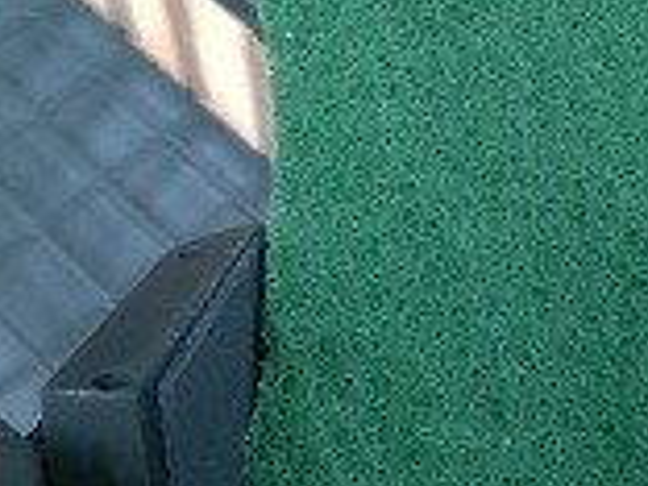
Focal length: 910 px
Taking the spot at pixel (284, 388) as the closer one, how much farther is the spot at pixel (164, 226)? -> 165 millimetres
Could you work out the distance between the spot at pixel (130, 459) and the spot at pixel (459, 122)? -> 43 millimetres
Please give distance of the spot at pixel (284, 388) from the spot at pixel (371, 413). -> 9 millimetres
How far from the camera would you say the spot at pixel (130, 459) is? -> 70 millimetres
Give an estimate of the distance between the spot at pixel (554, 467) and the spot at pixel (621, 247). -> 22 millimetres
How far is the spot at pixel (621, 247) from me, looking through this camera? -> 83 millimetres
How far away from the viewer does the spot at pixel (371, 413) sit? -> 86 millimetres
